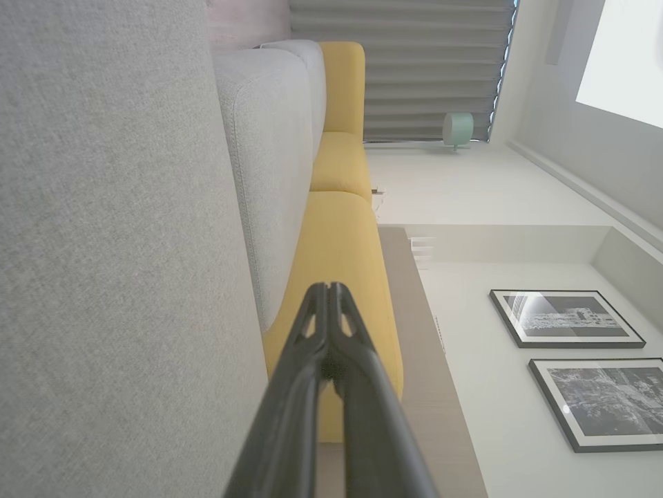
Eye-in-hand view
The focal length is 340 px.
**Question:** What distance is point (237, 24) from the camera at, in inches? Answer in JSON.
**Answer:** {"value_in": 63.3}

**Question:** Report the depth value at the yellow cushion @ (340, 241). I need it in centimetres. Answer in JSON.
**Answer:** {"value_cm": 128.4}

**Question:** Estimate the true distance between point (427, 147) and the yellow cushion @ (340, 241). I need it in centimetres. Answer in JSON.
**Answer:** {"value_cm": 266.6}

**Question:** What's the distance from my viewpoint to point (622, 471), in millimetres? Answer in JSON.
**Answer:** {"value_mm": 1110}

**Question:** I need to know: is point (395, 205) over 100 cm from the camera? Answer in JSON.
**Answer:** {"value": true}

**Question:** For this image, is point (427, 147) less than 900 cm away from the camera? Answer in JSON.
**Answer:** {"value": true}

